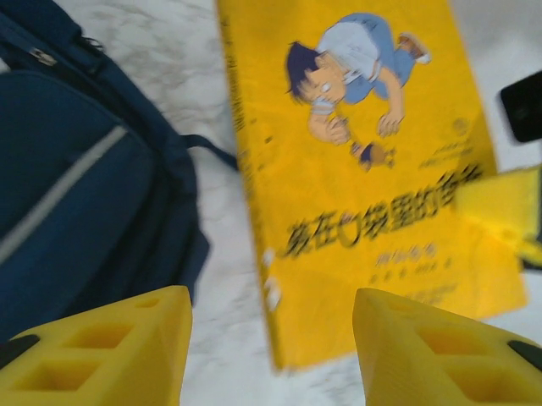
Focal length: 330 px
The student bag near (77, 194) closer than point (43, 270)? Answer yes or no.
no
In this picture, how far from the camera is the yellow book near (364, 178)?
17.3 cm
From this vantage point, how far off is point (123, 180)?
29.5 cm
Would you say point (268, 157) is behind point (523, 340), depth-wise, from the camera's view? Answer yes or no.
yes
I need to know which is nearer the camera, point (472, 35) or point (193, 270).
point (193, 270)
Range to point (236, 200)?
44.3 cm
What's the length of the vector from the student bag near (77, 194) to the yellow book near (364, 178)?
22.6 cm
